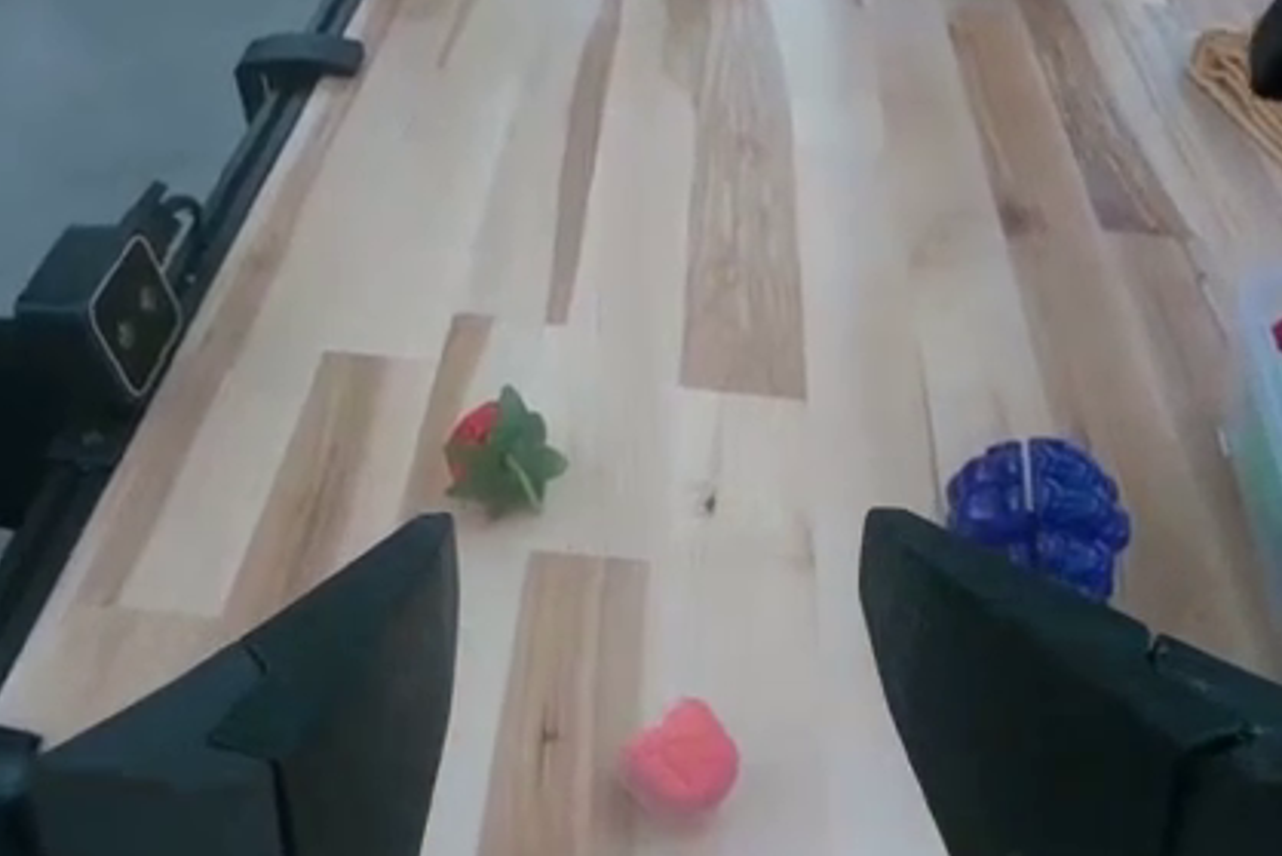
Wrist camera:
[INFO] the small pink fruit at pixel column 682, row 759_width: 3 cm.
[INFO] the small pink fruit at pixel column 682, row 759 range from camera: 25 cm.
